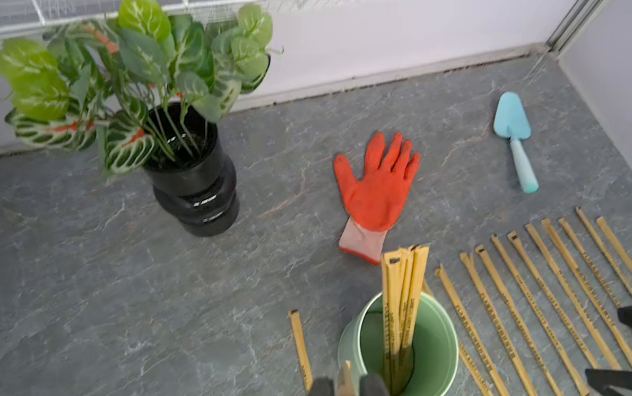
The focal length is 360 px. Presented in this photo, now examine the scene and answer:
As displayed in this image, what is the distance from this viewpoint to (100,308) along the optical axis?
1.633 ft

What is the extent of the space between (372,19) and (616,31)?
492mm

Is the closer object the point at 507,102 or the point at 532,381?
the point at 532,381

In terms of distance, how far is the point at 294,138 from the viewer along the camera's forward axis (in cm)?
62.5

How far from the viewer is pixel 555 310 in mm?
527

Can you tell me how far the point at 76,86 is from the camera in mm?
313

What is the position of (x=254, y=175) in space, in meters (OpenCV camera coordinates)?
(-0.098, -0.034, 0.592)

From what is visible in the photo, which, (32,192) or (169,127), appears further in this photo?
(32,192)

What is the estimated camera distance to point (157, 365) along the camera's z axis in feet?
1.55

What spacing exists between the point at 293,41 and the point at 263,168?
0.20m

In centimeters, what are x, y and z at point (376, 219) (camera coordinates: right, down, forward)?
(9.8, 3.2, 56.2)

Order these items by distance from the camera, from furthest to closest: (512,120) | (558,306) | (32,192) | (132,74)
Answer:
(512,120) > (32,192) > (558,306) > (132,74)

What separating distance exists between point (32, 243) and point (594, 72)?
103.7 cm

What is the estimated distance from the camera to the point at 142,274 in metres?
0.52

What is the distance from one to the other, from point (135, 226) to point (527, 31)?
0.84 meters

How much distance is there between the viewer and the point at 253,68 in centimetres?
35.6

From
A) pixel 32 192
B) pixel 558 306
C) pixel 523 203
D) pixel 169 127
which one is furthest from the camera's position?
pixel 523 203

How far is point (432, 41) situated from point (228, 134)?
424mm

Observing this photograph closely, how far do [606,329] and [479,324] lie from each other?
20.3cm

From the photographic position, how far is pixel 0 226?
0.54 metres

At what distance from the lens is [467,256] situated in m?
0.55

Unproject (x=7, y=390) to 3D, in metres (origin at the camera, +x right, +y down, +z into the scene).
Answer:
(-0.366, 0.215, 0.455)

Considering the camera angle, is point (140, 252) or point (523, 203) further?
point (523, 203)
